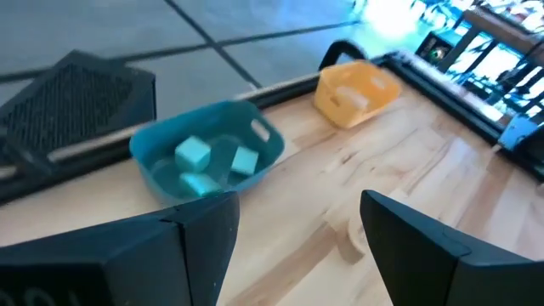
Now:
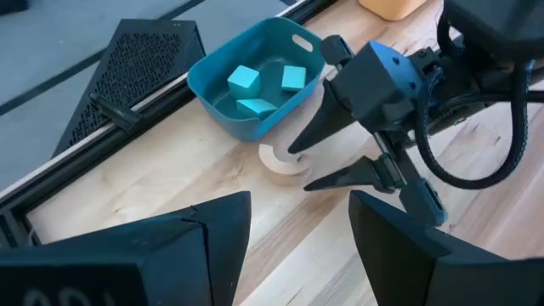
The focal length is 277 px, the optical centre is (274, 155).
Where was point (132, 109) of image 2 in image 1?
[49, 156]
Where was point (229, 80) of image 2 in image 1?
[177, 150]
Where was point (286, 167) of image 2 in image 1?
hidden
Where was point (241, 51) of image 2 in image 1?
[196, 124]
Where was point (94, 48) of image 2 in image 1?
[30, 66]
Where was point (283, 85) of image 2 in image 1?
[233, 166]
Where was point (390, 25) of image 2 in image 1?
[339, 131]
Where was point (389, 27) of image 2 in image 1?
[338, 133]
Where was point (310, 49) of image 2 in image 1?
[267, 137]
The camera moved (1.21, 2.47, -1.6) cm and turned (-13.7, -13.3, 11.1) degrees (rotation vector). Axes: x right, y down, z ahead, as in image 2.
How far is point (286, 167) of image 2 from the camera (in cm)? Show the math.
Match in image 1: hidden, so can't triangulate
Depth ~ 29.9 cm
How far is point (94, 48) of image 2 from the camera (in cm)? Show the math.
Match in image 1: (30, 66)
Lens distortion: small
Corrected for the turn = (30, 66) rotated by (13.7, 13.3, -11.1) degrees = (95, 49)
Disparity in x = 95 - 94 = 1 px, too small to triangulate
Depth ~ 164.9 cm
